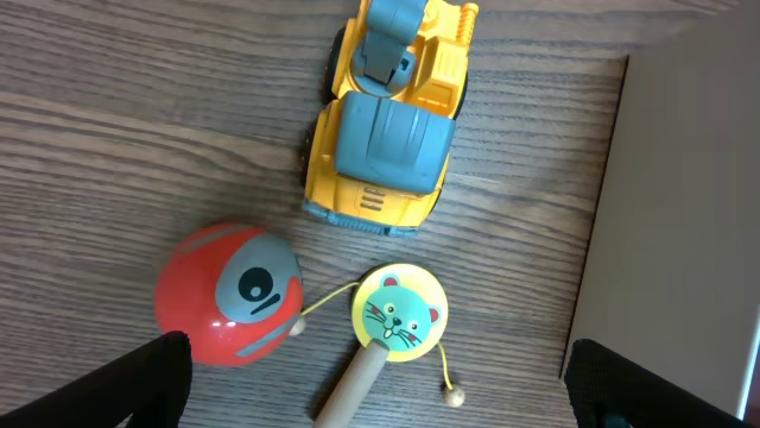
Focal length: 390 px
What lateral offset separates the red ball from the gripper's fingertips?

Left by 2.1 in.

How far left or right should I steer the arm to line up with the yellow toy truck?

Right by 0.1 in.

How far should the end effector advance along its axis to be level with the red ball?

1.6 in.

